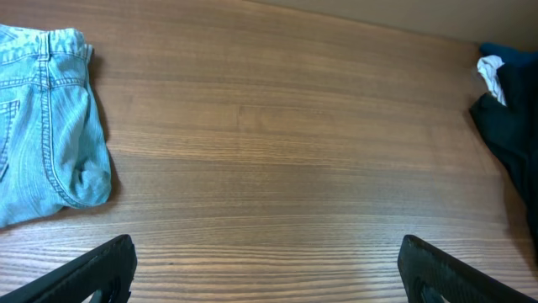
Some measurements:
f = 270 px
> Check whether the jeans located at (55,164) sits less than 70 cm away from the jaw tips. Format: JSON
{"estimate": true}
